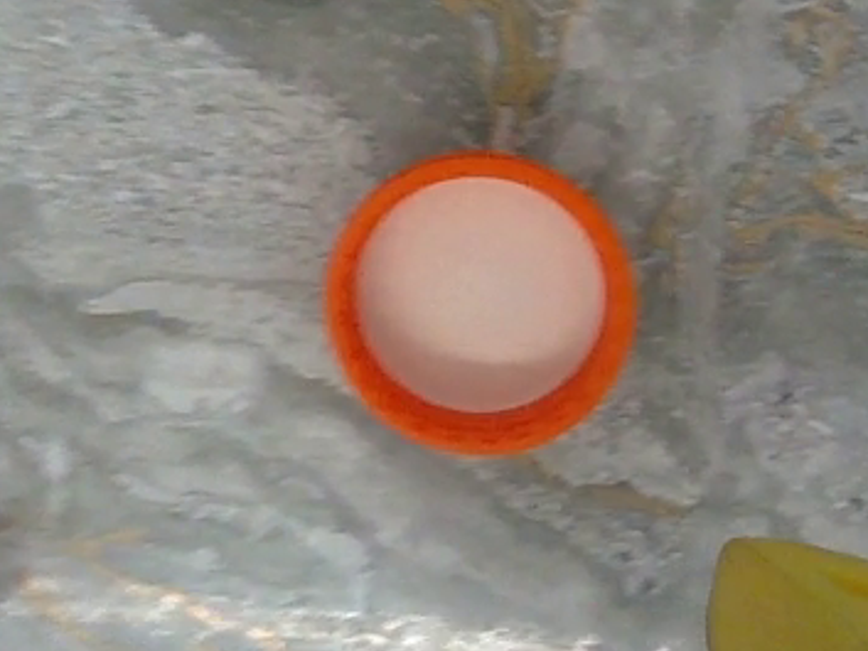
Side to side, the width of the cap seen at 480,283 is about 0.051 m.
